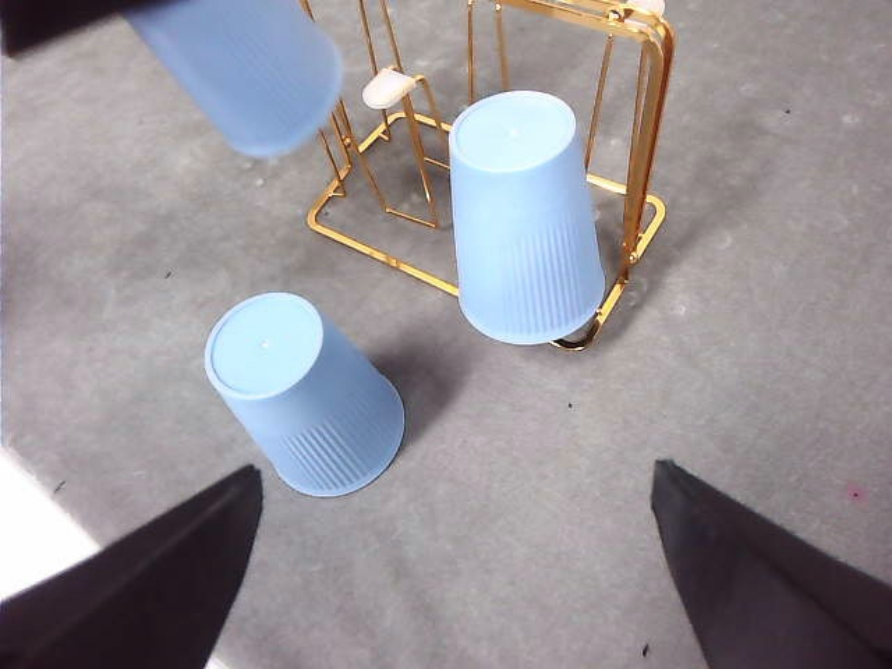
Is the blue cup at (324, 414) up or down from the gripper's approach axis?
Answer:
down
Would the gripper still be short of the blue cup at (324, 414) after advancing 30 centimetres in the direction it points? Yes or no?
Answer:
no
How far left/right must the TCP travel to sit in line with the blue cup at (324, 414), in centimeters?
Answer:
left: 6.4 centimetres
